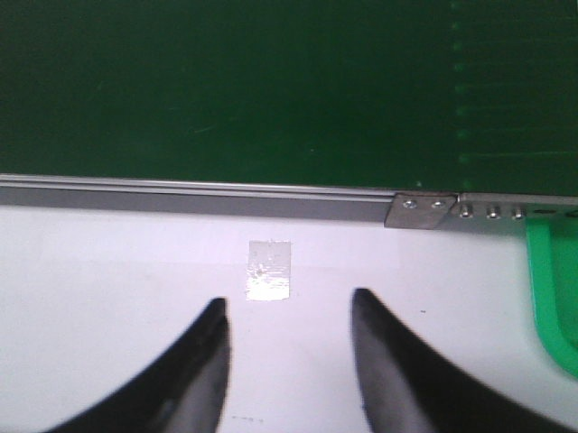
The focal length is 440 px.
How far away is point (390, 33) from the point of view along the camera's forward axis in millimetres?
283

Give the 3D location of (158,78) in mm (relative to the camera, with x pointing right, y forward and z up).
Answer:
(-82, 287, 82)

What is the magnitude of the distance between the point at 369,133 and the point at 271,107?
0.062 meters

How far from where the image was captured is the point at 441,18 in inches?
11.16

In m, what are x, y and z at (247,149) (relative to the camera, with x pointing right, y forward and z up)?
(-0.024, 0.268, 0.034)

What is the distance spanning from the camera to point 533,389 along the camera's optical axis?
0.282 meters

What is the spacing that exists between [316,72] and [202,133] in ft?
0.265

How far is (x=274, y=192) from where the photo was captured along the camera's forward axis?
26.7cm

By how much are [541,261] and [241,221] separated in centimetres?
19.8

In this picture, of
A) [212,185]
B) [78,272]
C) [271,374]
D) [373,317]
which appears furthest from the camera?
[78,272]

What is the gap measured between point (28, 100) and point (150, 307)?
0.159 metres

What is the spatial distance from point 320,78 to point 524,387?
0.763 feet

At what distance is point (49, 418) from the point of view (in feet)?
0.977

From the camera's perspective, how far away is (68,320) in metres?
0.316

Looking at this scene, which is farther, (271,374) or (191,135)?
(271,374)

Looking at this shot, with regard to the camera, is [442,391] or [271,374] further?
[271,374]

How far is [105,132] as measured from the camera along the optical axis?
0.279m

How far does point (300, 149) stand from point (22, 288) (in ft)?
0.751

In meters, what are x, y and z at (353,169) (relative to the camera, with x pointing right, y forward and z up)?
(0.039, 0.259, 0.022)

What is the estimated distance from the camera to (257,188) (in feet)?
0.866

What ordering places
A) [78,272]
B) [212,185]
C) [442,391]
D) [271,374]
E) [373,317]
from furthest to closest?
1. [78,272]
2. [271,374]
3. [212,185]
4. [373,317]
5. [442,391]

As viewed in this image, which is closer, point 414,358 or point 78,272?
point 414,358

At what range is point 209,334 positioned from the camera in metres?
0.091
